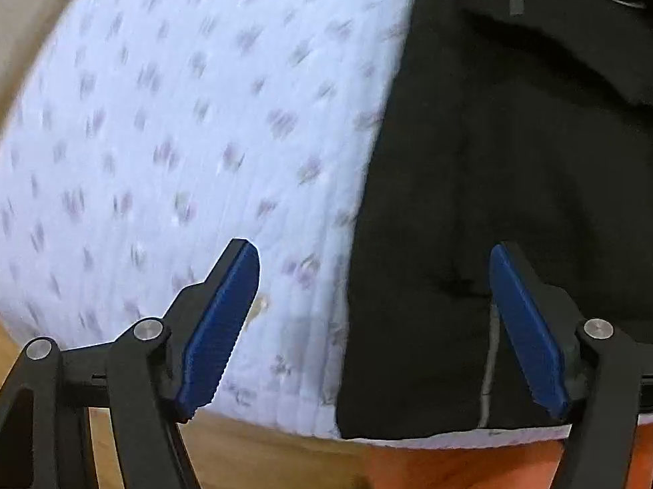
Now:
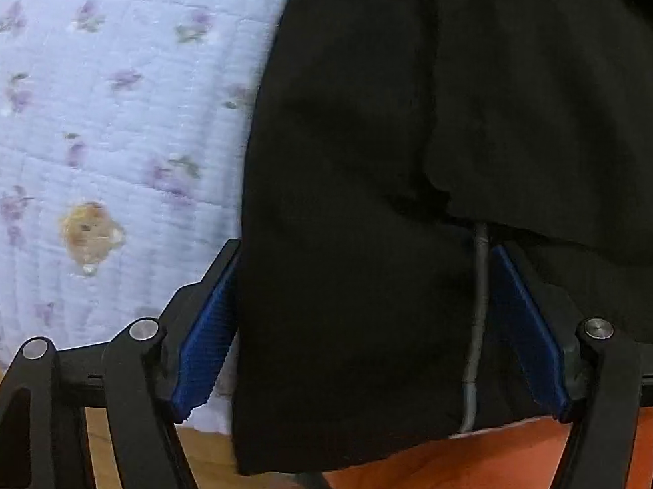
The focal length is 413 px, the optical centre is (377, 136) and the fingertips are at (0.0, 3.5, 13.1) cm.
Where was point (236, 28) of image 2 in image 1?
[338, 170]
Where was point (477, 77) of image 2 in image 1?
[493, 202]
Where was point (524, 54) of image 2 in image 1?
[526, 182]
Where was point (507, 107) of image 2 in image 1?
[512, 220]
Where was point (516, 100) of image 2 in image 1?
[518, 215]
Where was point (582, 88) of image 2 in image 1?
[569, 201]
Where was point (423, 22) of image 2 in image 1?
[459, 166]
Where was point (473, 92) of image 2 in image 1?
[490, 212]
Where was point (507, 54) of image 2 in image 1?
[514, 184]
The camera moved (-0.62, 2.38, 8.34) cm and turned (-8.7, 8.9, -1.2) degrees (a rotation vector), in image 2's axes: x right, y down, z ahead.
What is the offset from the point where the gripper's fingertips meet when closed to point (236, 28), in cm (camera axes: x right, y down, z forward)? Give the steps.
In image 1: (338, 170)
Lens distortion: too large to triangulate
Depth ≈ 14.2 cm
Right of the camera ≈ -5.2 cm
Down from the camera ≈ -4.0 cm
Offset = (right, down, depth) − fingertips = (-5.2, -4.0, 14.2) − (0.0, 3.5, 13.1) = (-5.2, -7.5, 1.1) cm
Between the fingers? no
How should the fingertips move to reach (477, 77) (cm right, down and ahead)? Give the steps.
In image 1: (493, 202)
Lens distortion: too large to triangulate
Depth ≈ 13.8 cm
Right of the camera ≈ 3.5 cm
Down from the camera ≈ -2.0 cm
Offset = (right, down, depth) − fingertips = (3.5, -2.0, 13.8) − (0.0, 3.5, 13.1) = (3.5, -5.5, 0.7) cm
Between the fingers? no
